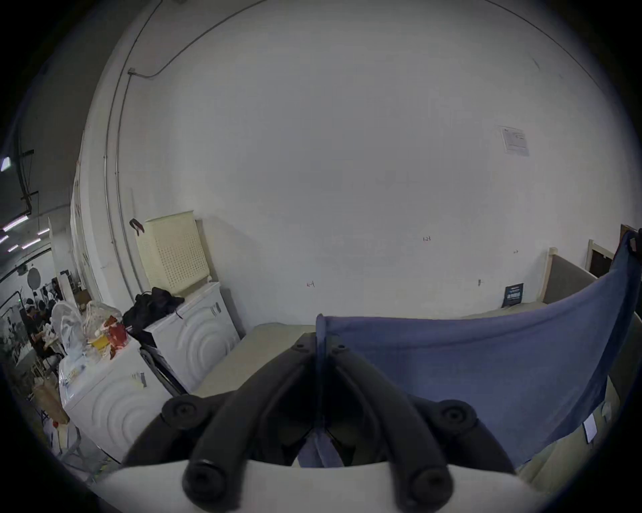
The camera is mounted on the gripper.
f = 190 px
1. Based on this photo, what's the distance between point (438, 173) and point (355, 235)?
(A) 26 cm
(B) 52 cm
(B)
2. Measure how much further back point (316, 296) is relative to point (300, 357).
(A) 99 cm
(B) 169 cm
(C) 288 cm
(A)
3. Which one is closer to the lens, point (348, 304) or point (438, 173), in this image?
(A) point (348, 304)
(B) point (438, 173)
(B)
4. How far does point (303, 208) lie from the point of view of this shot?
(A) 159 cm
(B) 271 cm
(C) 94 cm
(C)
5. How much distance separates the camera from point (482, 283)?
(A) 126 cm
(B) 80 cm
(B)
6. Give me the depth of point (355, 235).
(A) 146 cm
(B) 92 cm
(B)
